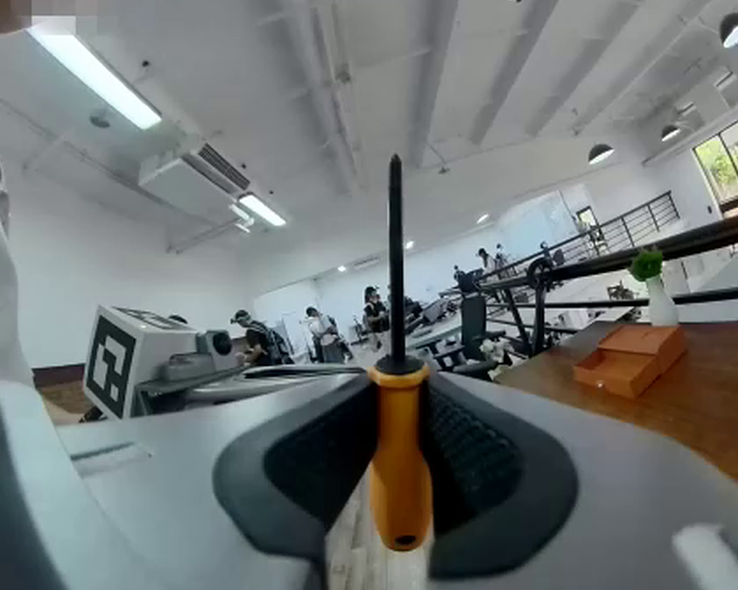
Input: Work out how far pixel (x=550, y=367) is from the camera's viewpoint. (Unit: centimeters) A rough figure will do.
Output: Roughly 91cm.
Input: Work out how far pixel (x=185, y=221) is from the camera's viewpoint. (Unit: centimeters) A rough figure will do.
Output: Roughly 379cm.
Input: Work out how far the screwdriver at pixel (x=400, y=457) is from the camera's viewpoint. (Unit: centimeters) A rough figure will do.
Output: Roughly 11cm.
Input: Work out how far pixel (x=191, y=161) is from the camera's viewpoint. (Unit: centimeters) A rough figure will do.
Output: Roughly 202cm.
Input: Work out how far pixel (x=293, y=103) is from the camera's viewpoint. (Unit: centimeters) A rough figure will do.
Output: Roughly 250cm.
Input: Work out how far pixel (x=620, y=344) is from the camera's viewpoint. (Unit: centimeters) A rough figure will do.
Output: Roughly 64cm.
